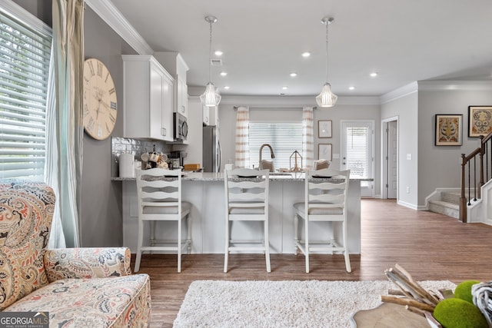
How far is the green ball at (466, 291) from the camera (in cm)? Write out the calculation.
Edges: (475, 280), (468, 302)
True size ≈ 7.6 cm
Size in pixels = √((475 − 468)² + (302 − 280)²) = 23 px
Focal length ≈ 290 px
Distance from the camera = focal length × true size ÷ size in pixels = 290 × 7.6 ÷ 23 = 95.8 cm
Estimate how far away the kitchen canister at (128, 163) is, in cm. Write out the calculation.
Edges: (127, 152), (127, 178)
True size ≈ 28.3 cm
Size in pixels = 178 − 152 = 26 px
Distance from the camera = focal length × true size ÷ size in pixels = 290 × 28.3 ÷ 26 = 315.7 cm
